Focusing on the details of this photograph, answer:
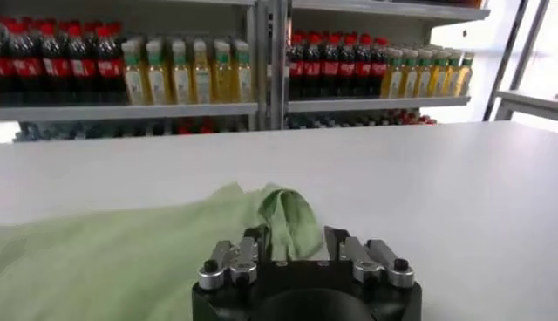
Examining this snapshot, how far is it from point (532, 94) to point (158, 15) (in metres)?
1.484

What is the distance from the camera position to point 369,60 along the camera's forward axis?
3.663 ft

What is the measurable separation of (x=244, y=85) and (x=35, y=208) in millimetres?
806

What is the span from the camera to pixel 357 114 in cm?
145.1

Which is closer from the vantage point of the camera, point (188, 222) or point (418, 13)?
point (188, 222)

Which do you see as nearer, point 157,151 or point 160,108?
point 157,151

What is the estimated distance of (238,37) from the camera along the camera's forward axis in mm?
1268

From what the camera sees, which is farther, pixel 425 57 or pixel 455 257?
pixel 425 57

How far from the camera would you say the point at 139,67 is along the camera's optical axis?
91.8 cm

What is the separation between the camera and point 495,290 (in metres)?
0.225

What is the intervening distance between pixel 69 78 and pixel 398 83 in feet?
3.886

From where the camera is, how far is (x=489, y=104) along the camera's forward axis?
122.6cm

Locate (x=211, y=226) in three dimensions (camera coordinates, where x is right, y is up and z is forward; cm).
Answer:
(-6.5, -5.9, 27.5)

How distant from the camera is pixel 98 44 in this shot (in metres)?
0.869

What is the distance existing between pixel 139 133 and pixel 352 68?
0.884 m

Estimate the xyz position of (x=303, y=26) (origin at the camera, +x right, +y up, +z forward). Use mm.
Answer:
(112, 625, 1296)

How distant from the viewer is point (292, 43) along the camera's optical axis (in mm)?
1015

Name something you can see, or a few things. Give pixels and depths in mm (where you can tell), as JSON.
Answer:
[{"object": "shirt", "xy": [283, 209]}, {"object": "cloth", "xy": [113, 262], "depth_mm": 227}]
